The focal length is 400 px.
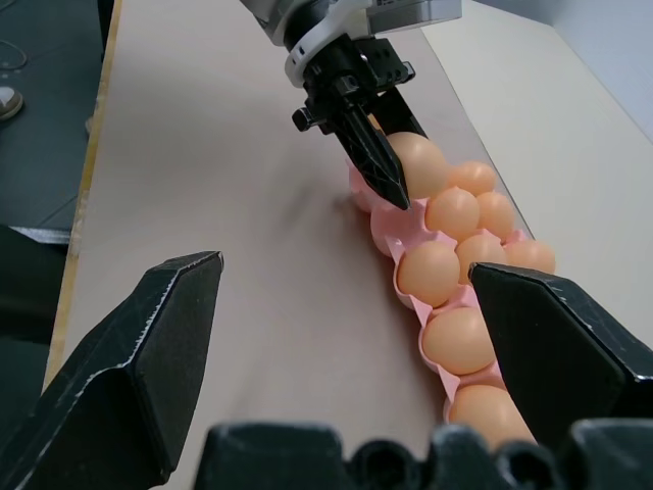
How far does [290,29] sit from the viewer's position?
256 millimetres

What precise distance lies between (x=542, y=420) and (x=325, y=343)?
185 mm

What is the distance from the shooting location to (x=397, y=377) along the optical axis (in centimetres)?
25.6

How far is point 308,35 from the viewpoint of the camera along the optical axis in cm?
23.0

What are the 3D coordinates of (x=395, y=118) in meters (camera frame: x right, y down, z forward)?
(0.052, -0.088, 0.283)

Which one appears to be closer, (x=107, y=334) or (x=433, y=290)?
(x=107, y=334)

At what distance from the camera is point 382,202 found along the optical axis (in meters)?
0.29

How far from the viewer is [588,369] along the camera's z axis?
2.48 inches

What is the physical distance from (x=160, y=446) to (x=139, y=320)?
0.068ft

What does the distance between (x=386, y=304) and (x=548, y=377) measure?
215mm

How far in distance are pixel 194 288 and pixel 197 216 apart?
207 mm

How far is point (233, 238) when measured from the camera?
0.902 feet

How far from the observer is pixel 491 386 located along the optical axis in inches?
9.24

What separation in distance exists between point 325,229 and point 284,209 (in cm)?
3.5

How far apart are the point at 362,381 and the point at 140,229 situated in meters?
0.17

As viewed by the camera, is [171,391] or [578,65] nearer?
[171,391]

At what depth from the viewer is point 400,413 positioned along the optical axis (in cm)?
24.2

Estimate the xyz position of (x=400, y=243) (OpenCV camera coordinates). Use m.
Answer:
(0.054, 0.000, 0.277)

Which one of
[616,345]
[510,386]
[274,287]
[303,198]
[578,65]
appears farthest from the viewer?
[578,65]

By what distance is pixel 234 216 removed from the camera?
0.29 meters

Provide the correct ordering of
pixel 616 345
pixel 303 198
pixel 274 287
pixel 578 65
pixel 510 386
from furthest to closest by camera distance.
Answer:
1. pixel 578 65
2. pixel 303 198
3. pixel 274 287
4. pixel 510 386
5. pixel 616 345

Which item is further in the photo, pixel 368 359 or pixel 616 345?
pixel 368 359

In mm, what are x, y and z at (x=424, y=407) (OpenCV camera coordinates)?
(65, 102, 250)
